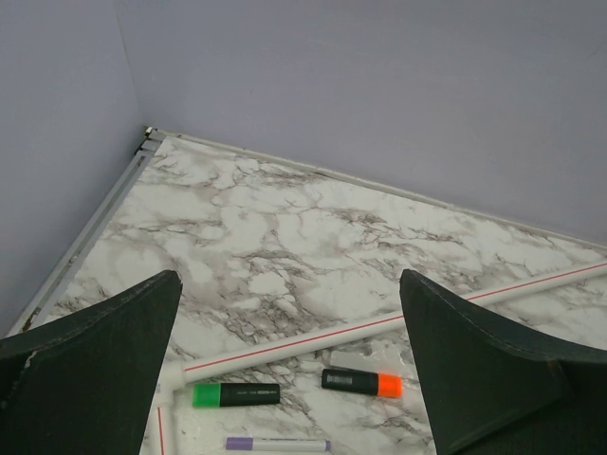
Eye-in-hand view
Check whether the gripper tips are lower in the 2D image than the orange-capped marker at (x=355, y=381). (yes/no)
no
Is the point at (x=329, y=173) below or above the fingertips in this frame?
above
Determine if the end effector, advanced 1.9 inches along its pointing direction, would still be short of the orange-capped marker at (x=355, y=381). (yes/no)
yes
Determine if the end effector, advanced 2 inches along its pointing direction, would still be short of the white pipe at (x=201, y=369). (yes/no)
yes
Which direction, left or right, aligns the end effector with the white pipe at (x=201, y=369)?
left
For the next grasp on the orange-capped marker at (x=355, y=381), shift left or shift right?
right
